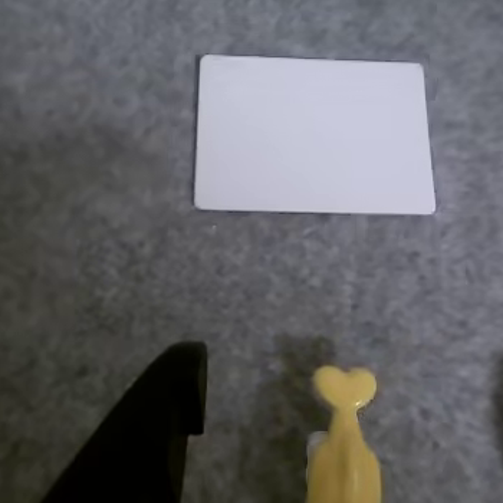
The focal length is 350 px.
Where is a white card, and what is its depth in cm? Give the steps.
Pixel: (298, 135)
Edges: (198, 132), (428, 138)
Apparent size = sqrt((428 - 198)^2 + (138 - 132)^2) = 230 px
True size ≈ 13.1 cm
Distance = focal length * true size / apparent size = 350 * 13.1 / 230 = 19.9 cm
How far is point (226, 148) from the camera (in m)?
0.199
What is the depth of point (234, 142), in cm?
20.0
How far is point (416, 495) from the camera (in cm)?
17.0
